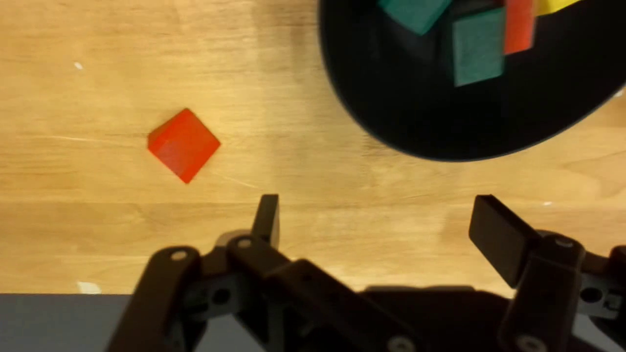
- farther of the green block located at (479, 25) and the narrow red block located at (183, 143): narrow red block
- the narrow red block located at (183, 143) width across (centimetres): 4
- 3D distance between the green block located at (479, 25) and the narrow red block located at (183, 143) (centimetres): 21
